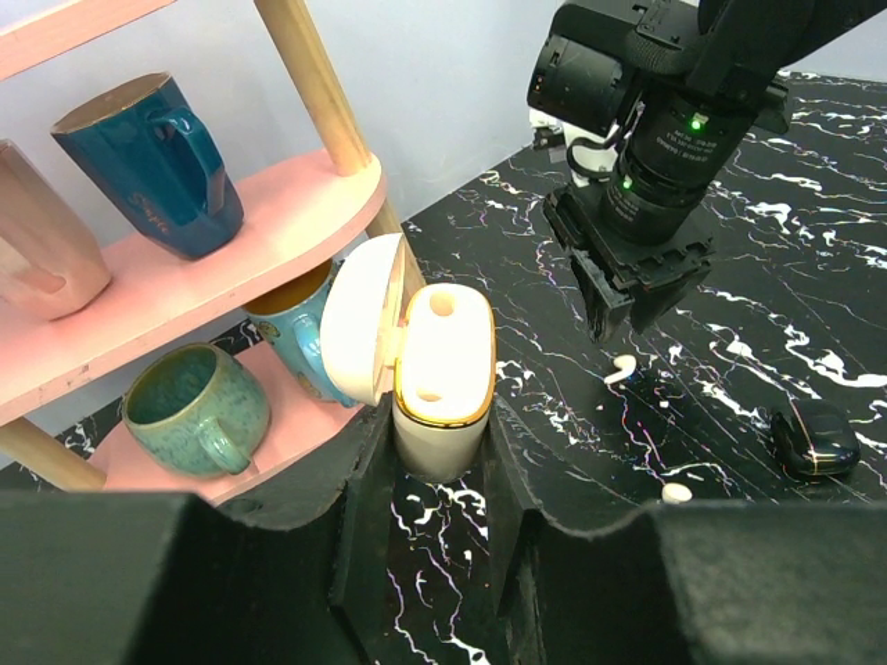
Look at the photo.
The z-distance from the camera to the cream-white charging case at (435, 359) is 12.8 cm.
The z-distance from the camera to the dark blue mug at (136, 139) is 32.9 cm.
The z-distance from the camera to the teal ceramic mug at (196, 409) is 41.6 cm.
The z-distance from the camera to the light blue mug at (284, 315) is 41.4 cm.
